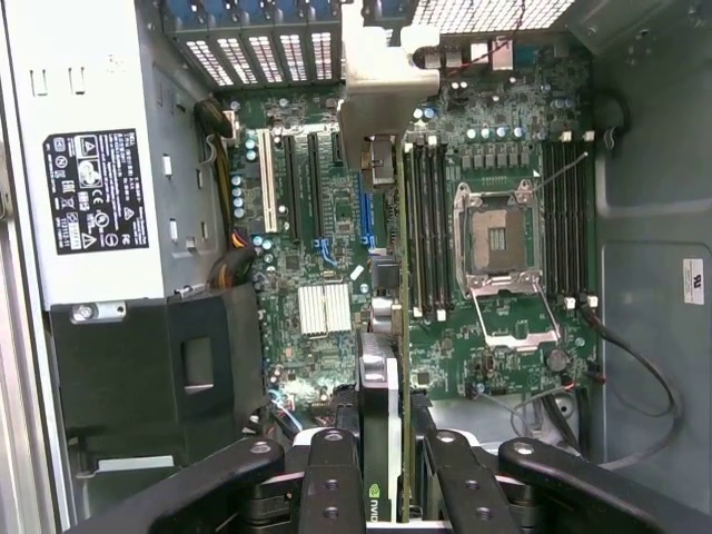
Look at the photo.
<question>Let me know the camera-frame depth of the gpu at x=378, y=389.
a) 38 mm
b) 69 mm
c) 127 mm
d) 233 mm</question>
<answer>c) 127 mm</answer>
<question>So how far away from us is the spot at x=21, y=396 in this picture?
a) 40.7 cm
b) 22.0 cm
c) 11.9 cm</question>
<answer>a) 40.7 cm</answer>
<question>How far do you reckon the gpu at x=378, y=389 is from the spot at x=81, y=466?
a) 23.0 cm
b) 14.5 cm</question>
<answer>a) 23.0 cm</answer>
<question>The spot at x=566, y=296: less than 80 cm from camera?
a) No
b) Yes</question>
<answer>b) Yes</answer>
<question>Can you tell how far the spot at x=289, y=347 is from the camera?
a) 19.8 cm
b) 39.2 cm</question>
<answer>b) 39.2 cm</answer>
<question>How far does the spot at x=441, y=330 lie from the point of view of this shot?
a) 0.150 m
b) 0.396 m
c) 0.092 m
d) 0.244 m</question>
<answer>b) 0.396 m</answer>
